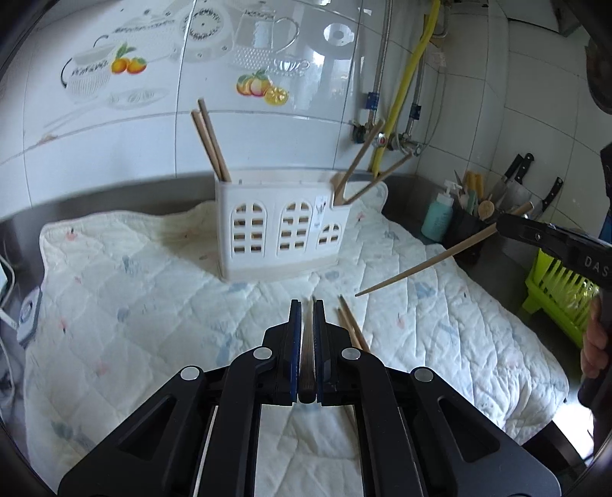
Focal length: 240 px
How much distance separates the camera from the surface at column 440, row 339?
Approx. 268 mm.

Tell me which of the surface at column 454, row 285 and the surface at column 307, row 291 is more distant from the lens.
The surface at column 454, row 285.

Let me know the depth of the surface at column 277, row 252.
Approx. 317 mm.

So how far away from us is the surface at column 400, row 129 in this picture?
Approx. 518 mm.

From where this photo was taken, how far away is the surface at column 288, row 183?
Approx. 269 mm.

